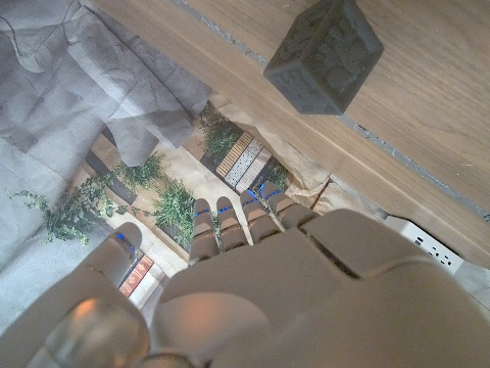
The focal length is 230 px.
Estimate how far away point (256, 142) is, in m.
0.548
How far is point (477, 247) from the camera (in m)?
0.377
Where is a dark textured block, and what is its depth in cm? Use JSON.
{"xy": [326, 57], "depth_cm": 15.6}
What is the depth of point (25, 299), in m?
0.601
